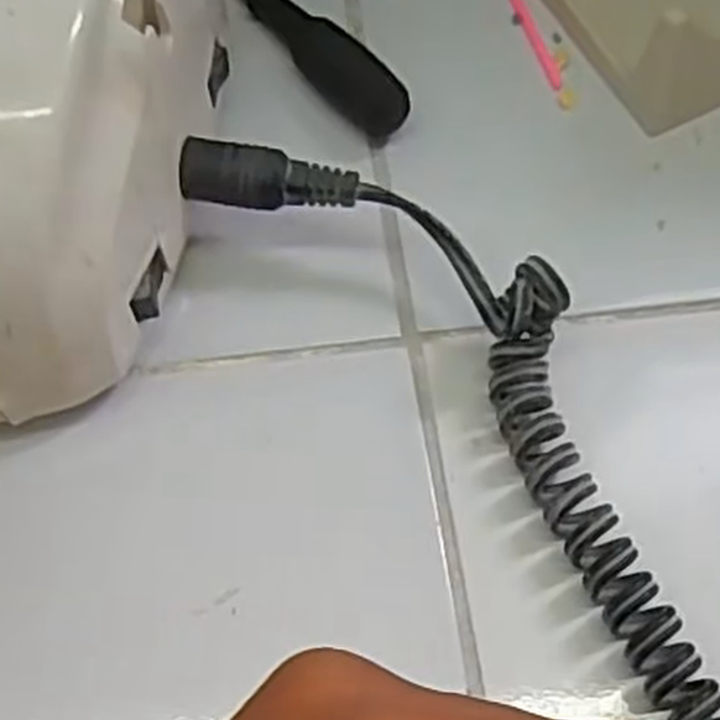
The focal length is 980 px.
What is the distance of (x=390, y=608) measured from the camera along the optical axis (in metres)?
0.244

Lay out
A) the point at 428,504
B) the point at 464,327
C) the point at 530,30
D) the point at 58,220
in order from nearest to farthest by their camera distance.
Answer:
1. the point at 58,220
2. the point at 428,504
3. the point at 464,327
4. the point at 530,30

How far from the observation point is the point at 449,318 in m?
0.284

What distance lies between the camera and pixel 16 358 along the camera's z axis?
0.769 feet

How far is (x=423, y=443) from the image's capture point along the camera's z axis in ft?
0.869

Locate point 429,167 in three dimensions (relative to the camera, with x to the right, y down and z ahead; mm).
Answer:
(21, -57, 320)

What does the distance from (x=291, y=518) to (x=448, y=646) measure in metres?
0.052

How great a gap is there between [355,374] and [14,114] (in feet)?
0.357

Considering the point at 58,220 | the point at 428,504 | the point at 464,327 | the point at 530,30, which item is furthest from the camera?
the point at 530,30

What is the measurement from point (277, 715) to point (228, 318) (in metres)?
0.139

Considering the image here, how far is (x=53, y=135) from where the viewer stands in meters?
0.221

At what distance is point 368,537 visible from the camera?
9.95 inches

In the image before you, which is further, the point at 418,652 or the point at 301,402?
the point at 301,402

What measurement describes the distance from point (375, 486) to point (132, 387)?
0.235 feet

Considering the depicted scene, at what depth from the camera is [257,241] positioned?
0.293 meters

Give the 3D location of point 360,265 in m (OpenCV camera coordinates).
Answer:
(0.000, -0.026, 0.291)

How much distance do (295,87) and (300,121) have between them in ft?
0.039

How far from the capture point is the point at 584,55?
0.330 meters

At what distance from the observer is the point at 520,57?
1.096 feet

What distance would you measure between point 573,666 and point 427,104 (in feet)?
0.590

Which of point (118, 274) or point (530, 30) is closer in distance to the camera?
point (118, 274)

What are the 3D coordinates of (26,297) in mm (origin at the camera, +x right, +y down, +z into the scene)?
(-77, -14, 226)
